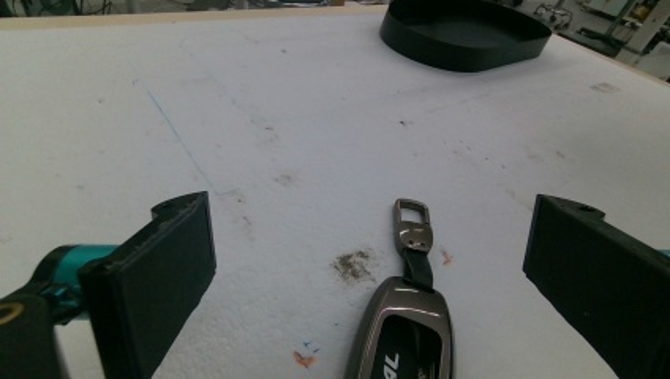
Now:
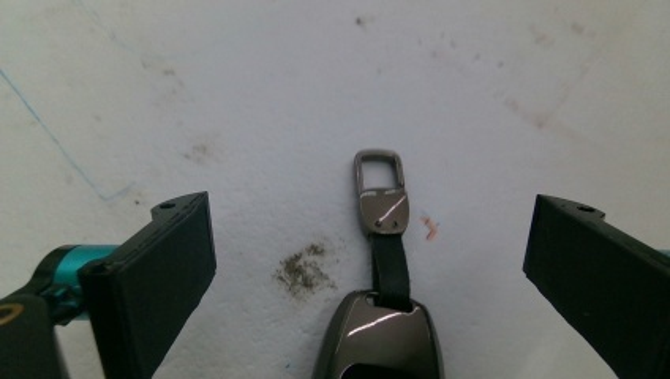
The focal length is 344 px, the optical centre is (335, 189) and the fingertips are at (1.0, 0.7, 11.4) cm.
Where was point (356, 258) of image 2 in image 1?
[391, 266]
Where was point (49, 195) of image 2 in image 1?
[181, 184]
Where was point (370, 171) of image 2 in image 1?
[405, 213]
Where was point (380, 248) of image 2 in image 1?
[411, 257]
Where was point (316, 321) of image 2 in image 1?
[359, 300]
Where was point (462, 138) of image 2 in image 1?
[473, 206]
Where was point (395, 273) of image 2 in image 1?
[423, 272]
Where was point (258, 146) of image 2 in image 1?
[326, 183]
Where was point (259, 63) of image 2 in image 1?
[332, 135]
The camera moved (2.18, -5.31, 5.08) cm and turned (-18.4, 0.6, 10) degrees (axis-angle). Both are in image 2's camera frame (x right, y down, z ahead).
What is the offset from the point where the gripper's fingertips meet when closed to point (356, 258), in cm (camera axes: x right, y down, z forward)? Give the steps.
Match in image 1: (391, 266)
Lens distortion: small
Corrected for the turn = (391, 266) rotated by (18.4, -0.6, -10) degrees = (389, 144)
Shift in y = 144 − 258 = -114 px
Pixels from centre = 144 − 189 = -45 px
Depth = (focal length × move down − pixels from centre × move ahead) / shift = (344 × (-5.31) − (-45) × 5.08) / (-114) = (-1826.64 − (-228.6)) / (-114) = -1598.04 / (-114) = 14.0 cm
Right of the camera = (x − centre x) × depth / focal length = (356 − 335) × 14.0 / 344 = 0.9 cm
Down from the camera = (y − centre y) × depth / focal length = (258 − 189) × 14.0 / 344 = 2.8 cm
Offset = (right, down, depth) − fingertips = (0.9, 2.8, 14.0) − (1.0, 0.7, 11.4) = (-0.1, 2.1, 2.6) cm
Is that point where the fingertips would close? no
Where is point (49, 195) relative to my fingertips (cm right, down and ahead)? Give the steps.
Match in image 1: (181, 184)
Lens distortion: small
Corrected for the turn = (181, 184) rotated by (18.4, -0.6, -10) degrees = (161, 99)
Shift in x = 161 − 49 = 112 px
Pixels from centre = 161 − 335 = -174 px
Depth = (focal length × move right − pixels from centre × move ahead) / shift = (344 × 2.18 − (-174) × 5.08) / 112 = (749.92 − (-883.92)) / 112 = 1633.84 / 112 = 14.6 cm
Right of the camera ≈ -12.3 cm
Down from the camera ≈ 0.2 cm
Offset = (right, down, depth) − fingertips = (-12.3, 0.2, 14.6) − (1.0, 0.7, 11.4) = (-13.3, -0.5, 3.2) cm
Is that point where the fingertips would close? no
